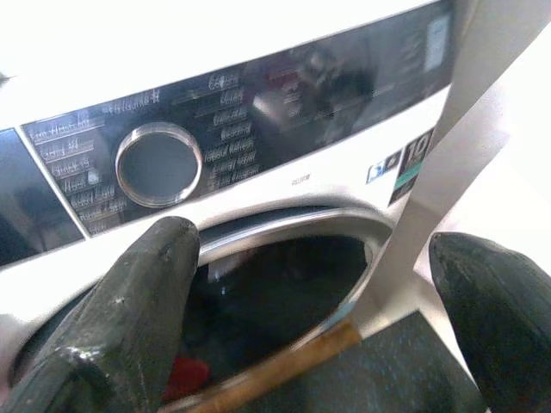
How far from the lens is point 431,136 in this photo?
34.3 centimetres

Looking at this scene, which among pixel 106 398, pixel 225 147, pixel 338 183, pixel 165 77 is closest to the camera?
pixel 106 398

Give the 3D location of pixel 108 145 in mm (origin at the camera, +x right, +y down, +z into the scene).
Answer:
(-84, -29, 172)

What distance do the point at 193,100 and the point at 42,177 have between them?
82 millimetres

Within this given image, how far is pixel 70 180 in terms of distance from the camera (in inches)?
6.77

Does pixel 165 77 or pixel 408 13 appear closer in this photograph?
pixel 165 77

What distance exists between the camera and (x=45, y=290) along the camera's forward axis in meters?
0.206

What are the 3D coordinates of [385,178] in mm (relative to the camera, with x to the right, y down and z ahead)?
(106, -25, 345)

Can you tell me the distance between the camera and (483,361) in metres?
0.076

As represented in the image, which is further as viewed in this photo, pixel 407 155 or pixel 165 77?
pixel 407 155

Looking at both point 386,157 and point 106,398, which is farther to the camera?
point 386,157

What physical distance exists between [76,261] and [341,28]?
0.211m

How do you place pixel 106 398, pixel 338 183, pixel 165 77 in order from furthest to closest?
pixel 338 183
pixel 165 77
pixel 106 398

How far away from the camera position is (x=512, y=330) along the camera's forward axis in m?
0.066

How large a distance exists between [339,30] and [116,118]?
0.140 m

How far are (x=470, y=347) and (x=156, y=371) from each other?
0.230 ft

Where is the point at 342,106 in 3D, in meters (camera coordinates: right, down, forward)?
(0.046, -0.071, 0.250)

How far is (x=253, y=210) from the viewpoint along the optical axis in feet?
0.857

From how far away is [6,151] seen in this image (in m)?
0.153

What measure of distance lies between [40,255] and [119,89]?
0.343 feet

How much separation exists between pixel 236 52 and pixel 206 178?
7.5 cm

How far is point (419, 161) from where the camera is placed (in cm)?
35.7

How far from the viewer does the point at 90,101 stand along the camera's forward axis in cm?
15.7
